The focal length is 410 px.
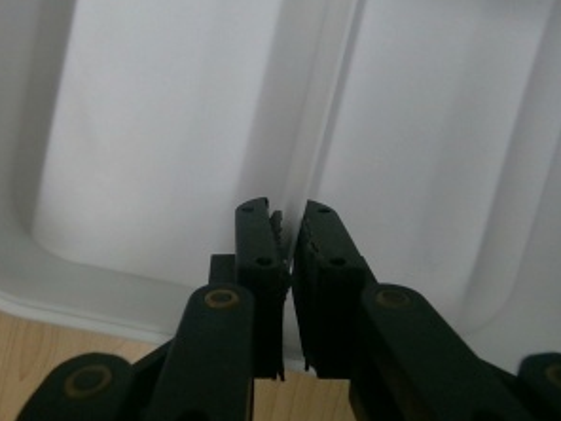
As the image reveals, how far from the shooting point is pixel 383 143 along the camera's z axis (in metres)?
0.195

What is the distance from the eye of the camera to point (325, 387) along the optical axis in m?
0.257

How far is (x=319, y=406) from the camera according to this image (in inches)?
10.14

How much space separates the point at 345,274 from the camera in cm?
7.7

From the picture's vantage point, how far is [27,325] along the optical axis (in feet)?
0.799

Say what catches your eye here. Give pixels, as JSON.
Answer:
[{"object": "white tray", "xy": [169, 126]}]

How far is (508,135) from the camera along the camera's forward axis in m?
0.208

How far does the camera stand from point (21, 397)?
9.64 inches
